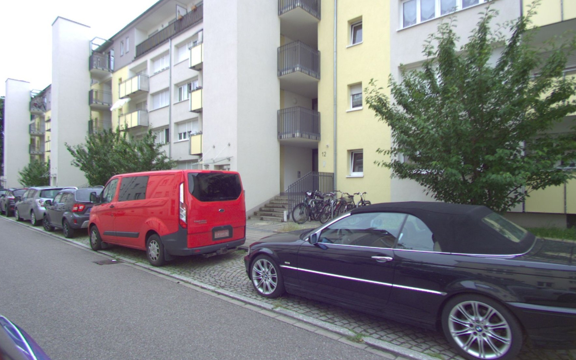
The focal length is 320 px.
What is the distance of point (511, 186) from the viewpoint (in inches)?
290

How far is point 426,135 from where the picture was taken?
817 centimetres

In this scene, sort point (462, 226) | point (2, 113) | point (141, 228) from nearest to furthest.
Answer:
point (462, 226), point (141, 228), point (2, 113)

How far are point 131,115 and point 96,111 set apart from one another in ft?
27.3

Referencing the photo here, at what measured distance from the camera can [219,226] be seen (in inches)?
258

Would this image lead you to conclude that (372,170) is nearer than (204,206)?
No

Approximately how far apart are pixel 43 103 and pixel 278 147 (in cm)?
5033

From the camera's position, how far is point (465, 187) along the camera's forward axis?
7.78 m

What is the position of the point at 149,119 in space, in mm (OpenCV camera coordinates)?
(-11134, -4735, 25807)

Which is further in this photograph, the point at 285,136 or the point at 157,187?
the point at 285,136

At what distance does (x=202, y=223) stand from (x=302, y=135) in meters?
8.51

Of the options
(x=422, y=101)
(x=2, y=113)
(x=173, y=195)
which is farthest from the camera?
(x=2, y=113)

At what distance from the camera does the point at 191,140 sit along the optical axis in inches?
810

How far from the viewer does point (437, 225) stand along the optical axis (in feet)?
11.0

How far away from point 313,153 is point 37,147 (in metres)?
50.9

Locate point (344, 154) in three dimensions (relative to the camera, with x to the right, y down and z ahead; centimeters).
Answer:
(247, -107, 1419)

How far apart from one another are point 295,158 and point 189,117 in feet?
30.2

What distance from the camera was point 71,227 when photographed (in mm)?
9886

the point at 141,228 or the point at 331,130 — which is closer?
the point at 141,228

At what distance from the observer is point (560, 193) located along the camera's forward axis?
9.60 metres

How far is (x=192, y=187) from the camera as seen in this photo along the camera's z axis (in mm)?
6260

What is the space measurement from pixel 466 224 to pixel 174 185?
4981 millimetres

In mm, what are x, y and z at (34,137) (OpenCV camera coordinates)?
(-37505, -6096, 47268)
